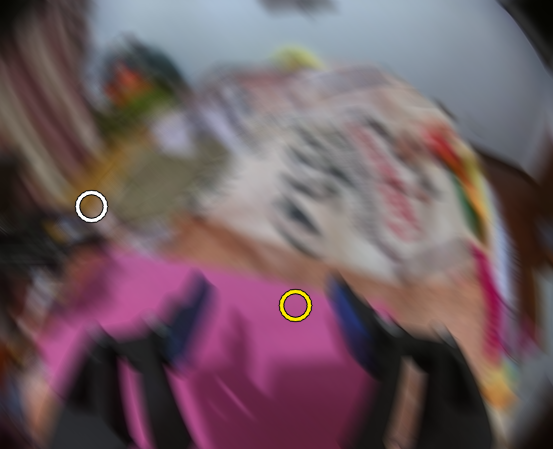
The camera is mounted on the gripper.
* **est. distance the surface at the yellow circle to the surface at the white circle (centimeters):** 65.2
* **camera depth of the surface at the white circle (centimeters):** 47.6
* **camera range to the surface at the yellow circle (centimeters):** 18.3
